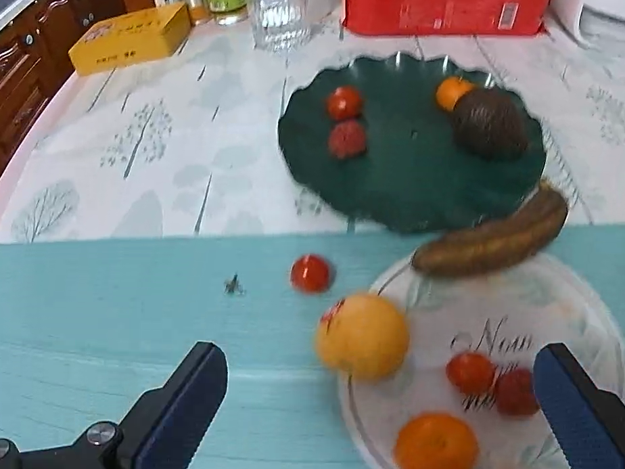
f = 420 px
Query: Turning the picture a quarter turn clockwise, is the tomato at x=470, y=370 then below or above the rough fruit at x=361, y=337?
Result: Below.
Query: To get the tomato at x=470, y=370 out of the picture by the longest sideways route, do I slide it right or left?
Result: Left.
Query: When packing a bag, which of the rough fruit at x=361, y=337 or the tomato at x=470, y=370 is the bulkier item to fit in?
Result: The rough fruit.
